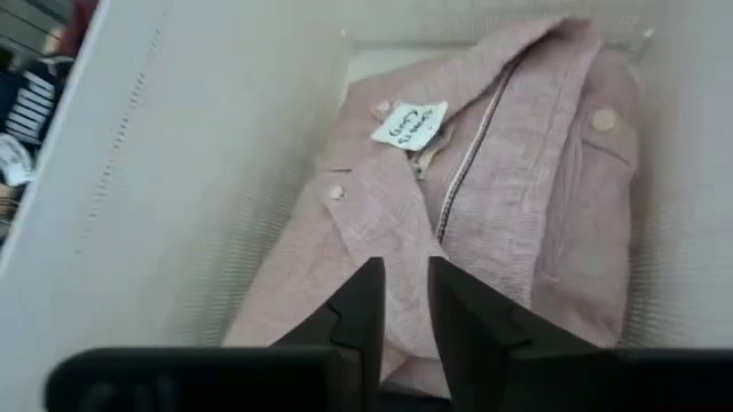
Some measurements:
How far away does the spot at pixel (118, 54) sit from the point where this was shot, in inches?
7.2 in

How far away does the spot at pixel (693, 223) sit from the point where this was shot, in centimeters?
18.7 cm

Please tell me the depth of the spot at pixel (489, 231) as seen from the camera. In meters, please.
0.171 m

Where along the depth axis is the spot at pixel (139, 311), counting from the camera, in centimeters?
21.4 cm

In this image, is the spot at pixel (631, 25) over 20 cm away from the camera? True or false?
true

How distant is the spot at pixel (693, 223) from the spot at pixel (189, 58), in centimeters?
28.9 cm

